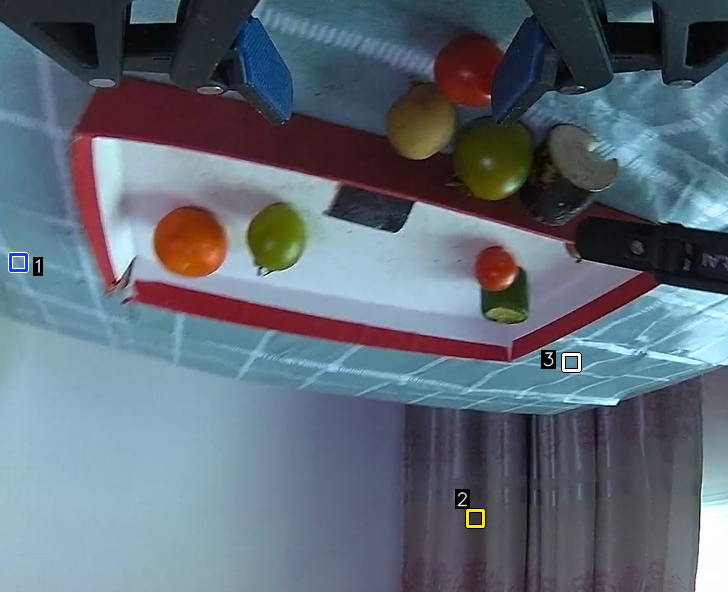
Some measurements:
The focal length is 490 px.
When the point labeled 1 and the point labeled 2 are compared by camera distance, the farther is the point labeled 2.
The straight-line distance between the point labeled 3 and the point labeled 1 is fifty-nine centimetres.
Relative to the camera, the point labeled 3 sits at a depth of fifty-two centimetres.
